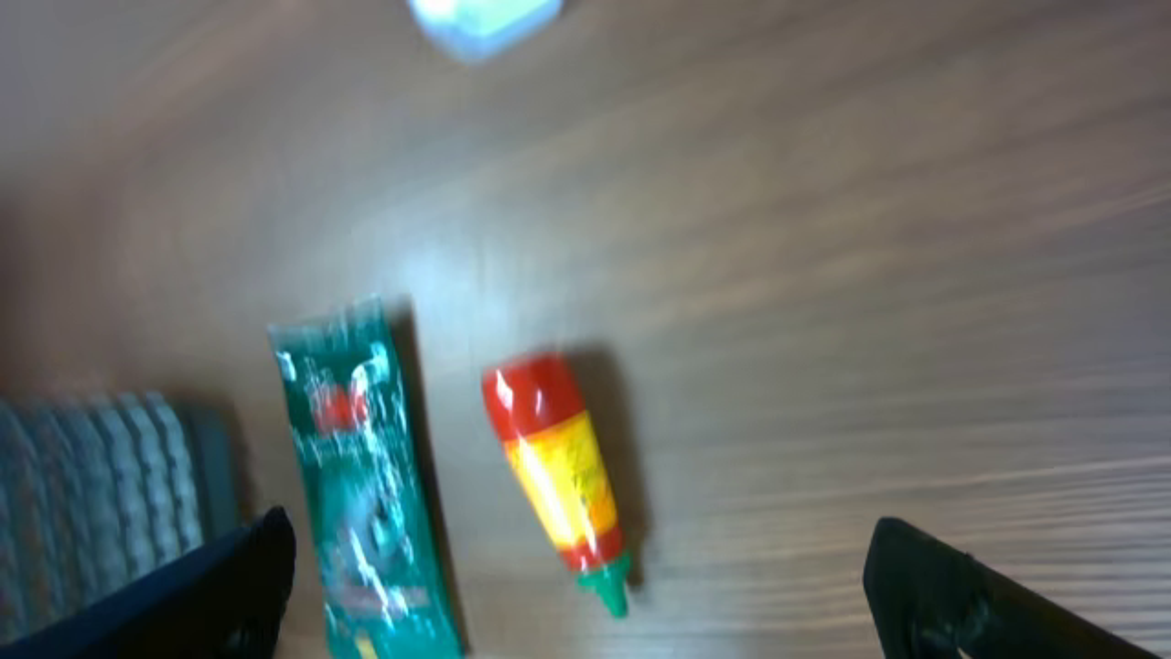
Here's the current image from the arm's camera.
**Question:** how wide the red round cap at (531, 390) is (mm)? Leave out the unit.
**Answer:** 59

